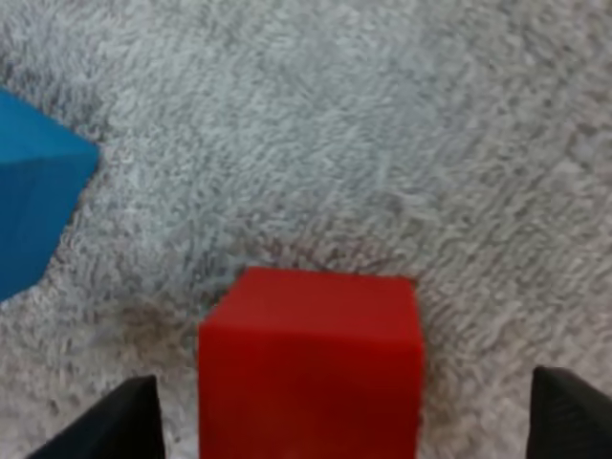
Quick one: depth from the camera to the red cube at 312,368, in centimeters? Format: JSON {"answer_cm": 10.2}
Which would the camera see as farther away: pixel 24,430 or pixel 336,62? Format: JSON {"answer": "pixel 24,430"}
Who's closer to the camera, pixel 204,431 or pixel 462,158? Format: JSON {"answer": "pixel 204,431"}
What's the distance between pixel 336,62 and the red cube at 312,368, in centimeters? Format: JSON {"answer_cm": 6.9}
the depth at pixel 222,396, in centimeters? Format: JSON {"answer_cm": 10.5}
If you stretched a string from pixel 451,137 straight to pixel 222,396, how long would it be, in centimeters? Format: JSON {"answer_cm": 7.4}
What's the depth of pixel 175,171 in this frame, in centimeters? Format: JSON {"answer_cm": 14.0}
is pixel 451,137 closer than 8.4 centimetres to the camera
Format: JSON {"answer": false}
